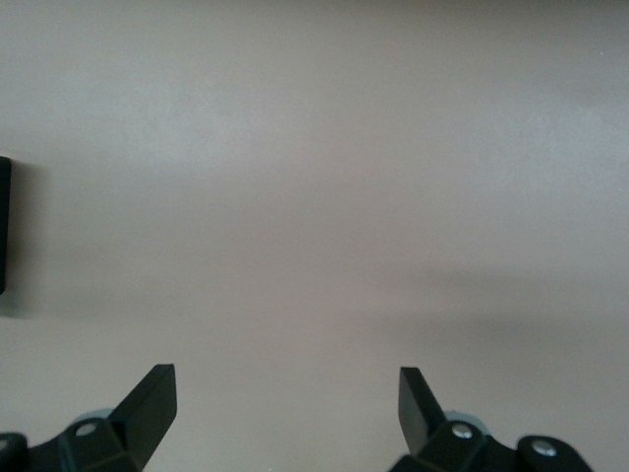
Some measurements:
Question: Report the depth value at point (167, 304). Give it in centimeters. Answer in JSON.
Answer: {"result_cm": 60.3}

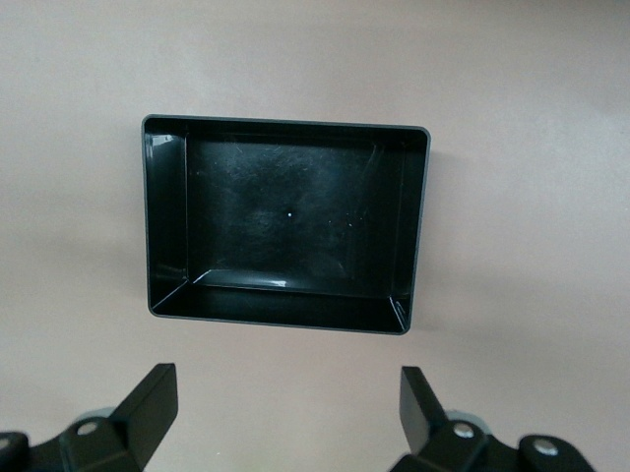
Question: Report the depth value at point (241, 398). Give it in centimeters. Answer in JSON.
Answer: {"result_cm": 59.3}

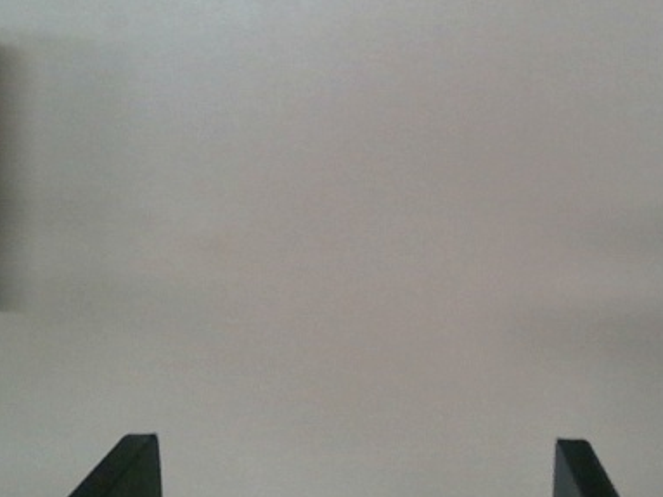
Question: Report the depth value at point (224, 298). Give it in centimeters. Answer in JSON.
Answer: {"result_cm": 63.1}

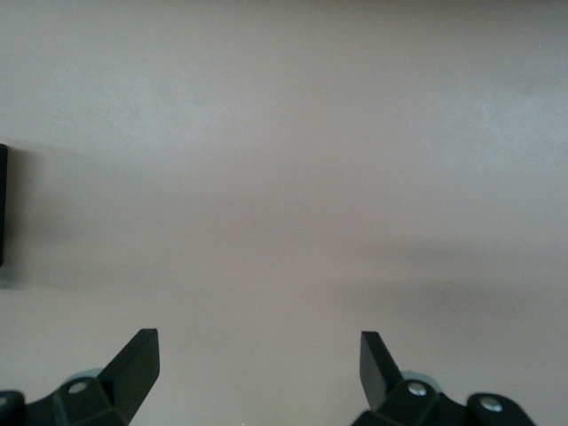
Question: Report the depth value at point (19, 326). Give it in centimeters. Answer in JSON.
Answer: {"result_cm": 62.5}

